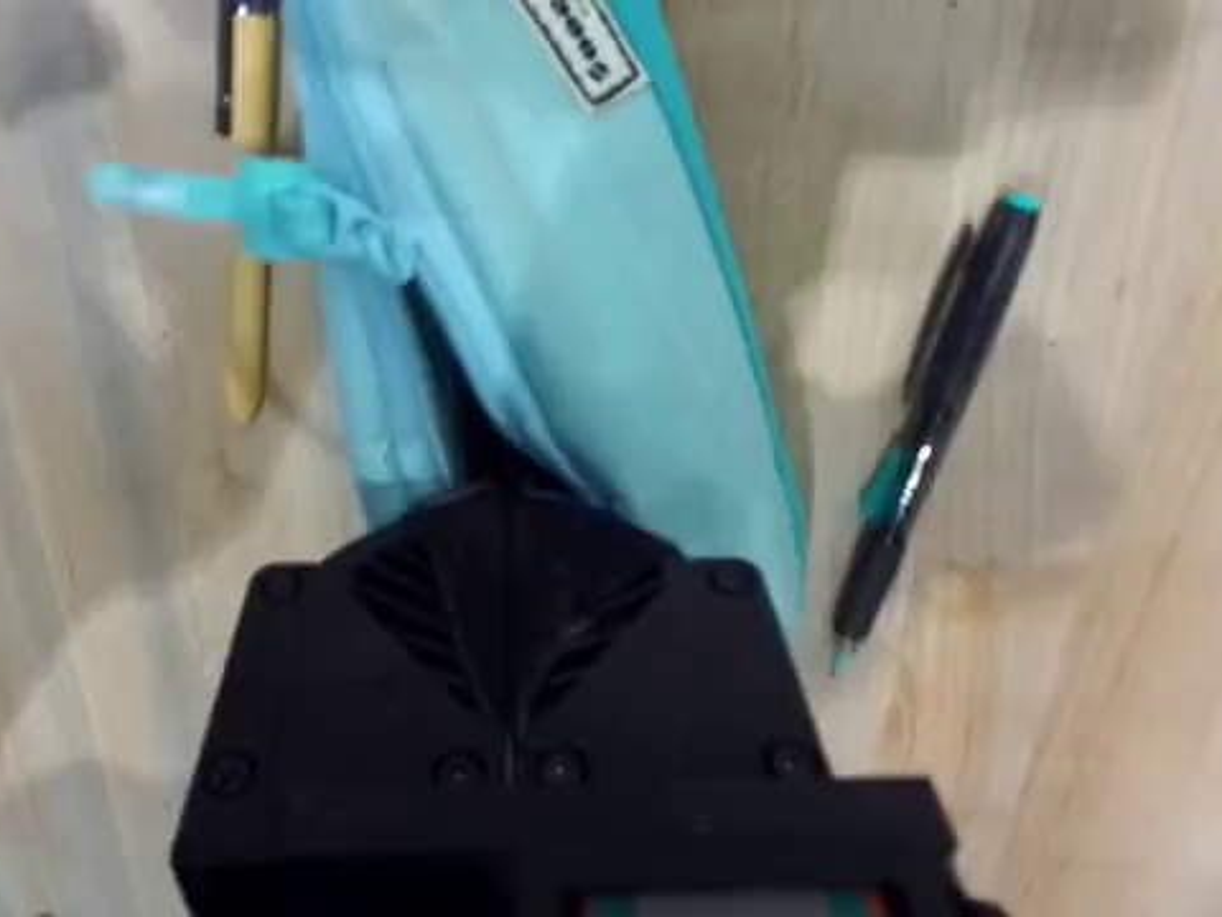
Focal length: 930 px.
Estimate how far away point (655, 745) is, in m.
0.13
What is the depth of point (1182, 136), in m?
0.21
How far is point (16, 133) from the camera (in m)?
0.26
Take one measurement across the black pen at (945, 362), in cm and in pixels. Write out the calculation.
True size ≈ 13.2 cm
Opposite edges: (835, 640), (1013, 195)
Apparent size = √((1013 − 835)² + (640 − 195)²) = 479 px
